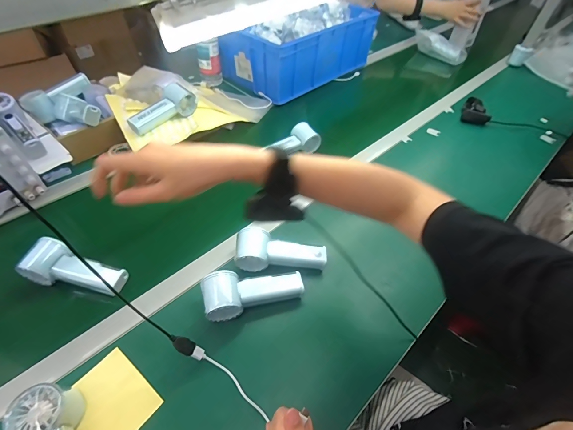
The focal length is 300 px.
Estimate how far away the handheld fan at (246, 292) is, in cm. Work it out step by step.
Edge pixels: (203, 299), (302, 279)
Actual size: about 15.6 cm
Apparent size = sqrt((302 - 203)^2 + (299 - 279)^2) = 101 px
Distance from the camera = focal length * actual size / apparent size = 300 * 15.6 / 101 = 46.3 cm
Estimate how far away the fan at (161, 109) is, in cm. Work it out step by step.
Edge pixels: (137, 135), (189, 90)
Actual size: about 15.2 cm
Apparent size = sqrt((189 - 137)^2 + (135 - 90)^2) = 69 px
Distance from the camera = focal length * actual size / apparent size = 300 * 15.2 / 69 = 66.1 cm
